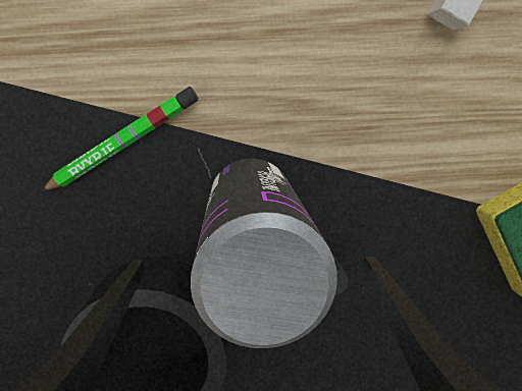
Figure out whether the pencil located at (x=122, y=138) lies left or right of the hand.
left
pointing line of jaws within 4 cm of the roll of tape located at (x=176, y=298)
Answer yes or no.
no
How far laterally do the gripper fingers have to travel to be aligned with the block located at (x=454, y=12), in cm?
right by 11.4 cm
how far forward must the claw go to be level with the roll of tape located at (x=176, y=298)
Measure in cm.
8.4 cm
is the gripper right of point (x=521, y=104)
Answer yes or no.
no
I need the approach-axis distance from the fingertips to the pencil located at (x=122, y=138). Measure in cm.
12.9 cm
